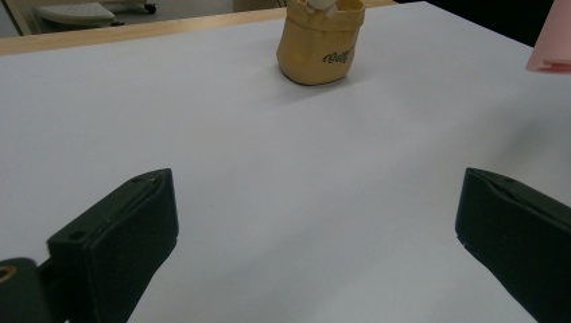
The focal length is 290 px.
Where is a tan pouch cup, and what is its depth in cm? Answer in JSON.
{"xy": [315, 49], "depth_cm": 28.7}
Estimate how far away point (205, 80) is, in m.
0.30
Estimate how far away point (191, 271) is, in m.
0.16
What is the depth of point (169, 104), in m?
0.27
